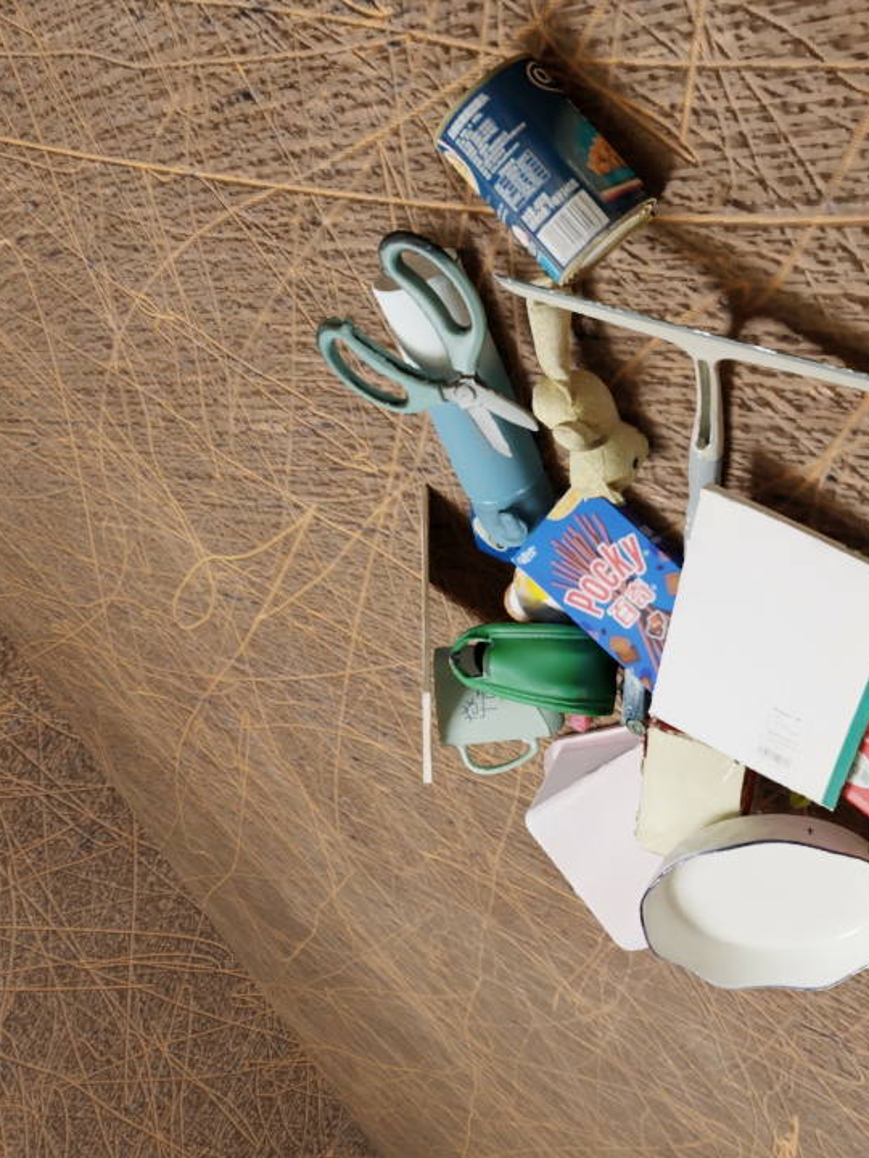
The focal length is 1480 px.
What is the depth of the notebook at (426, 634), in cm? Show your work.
Opposite edges: (424, 485), (428, 784)
Real size across the line of sight ≈ 25.4 cm
Size in pixels = sqrt((428 - 424)^2 + (784 - 485)^2) = 299 px
Distance from the camera = focal length * real size / size in pixels = 1480 * 25.4 / 299 = 125.7 cm
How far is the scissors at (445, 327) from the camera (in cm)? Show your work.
Opposite edges: (325, 321), (513, 456)
Real size across the line of sight ≈ 15.3 cm
Size in pixels = sqrt((513 - 325)^2 + (456 - 321)^2) = 231 px
Distance from the camera = focal length * real size / size in pixels = 1480 * 15.3 / 231 = 98.0 cm
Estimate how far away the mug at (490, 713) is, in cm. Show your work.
Opposite edges: (432, 653), (561, 728)
Real size across the line of sight ≈ 12.7 cm
Size in pixels = sqrt((561 - 432)^2 + (728 - 653)^2) = 149 px
Distance from the camera = focal length * real size / size in pixels = 1480 * 12.7 / 149 = 126.1 cm
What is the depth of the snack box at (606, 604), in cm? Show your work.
Opposite edges: (515, 554), (656, 682)
Real size across the line of sight ≈ 13.6 cm
Size in pixels = sqrt((656 - 515)^2 + (682 - 554)^2) = 190 px
Distance from the camera = focal length * real size / size in pixels = 1480 * 13.6 / 190 = 105.9 cm
